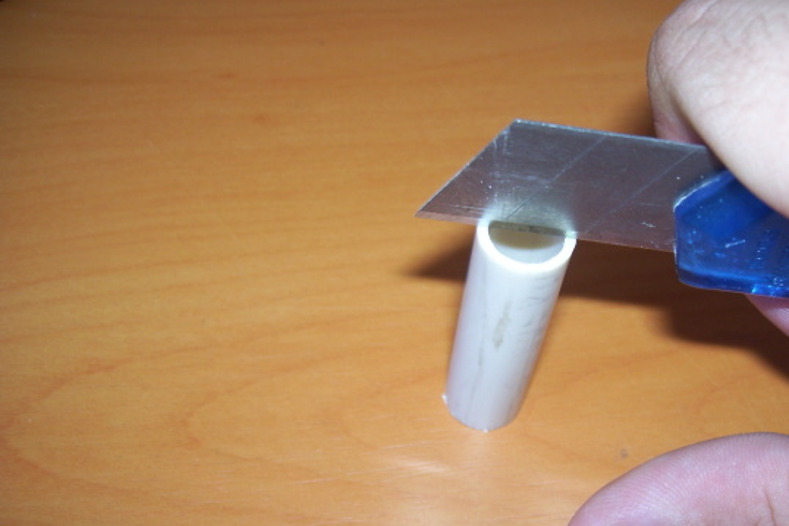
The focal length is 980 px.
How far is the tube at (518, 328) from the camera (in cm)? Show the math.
Edge pixels: (527, 231), (486, 432)
Real span ≈ 2.9 cm
Span in pixels = √((527 - 486)² + (432 - 231)²) = 205 px
Depth = focal length × real span / span in pixels = 980 × 2.9 / 205 = 13.9 cm
